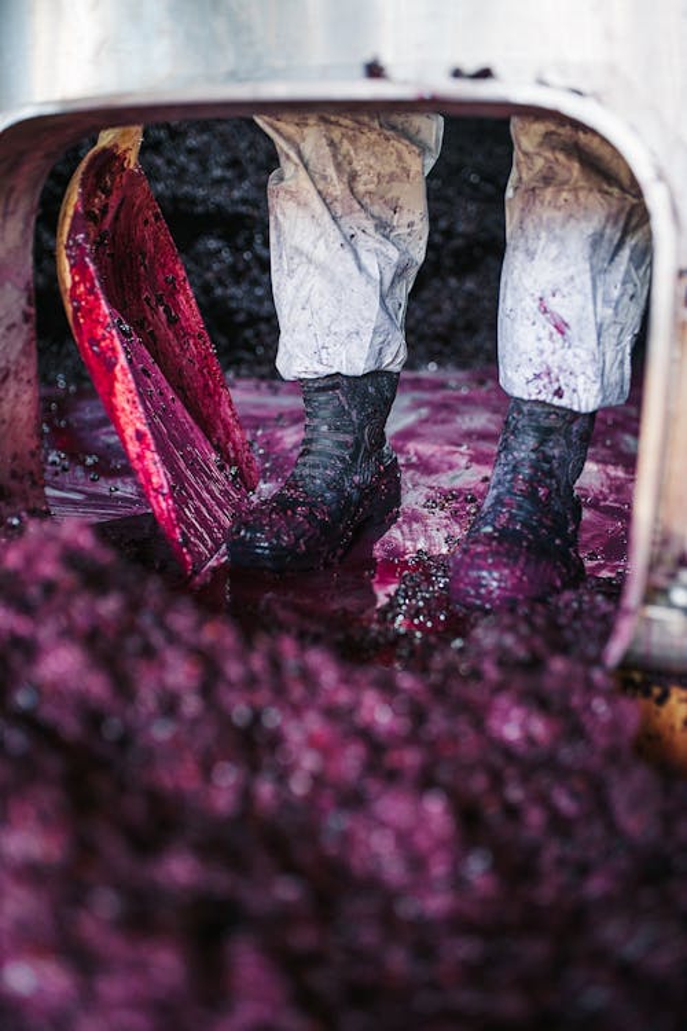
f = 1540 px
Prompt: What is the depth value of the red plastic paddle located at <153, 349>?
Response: 1.491 metres

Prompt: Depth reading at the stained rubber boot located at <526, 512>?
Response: 1.329 metres

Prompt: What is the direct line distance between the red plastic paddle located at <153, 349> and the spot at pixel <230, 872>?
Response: 0.722 metres

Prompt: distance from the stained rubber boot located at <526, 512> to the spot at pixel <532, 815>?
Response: 0.437 metres

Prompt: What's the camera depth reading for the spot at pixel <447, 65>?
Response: 1.065 metres

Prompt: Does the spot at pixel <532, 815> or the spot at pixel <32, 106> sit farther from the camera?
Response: The spot at pixel <32, 106>

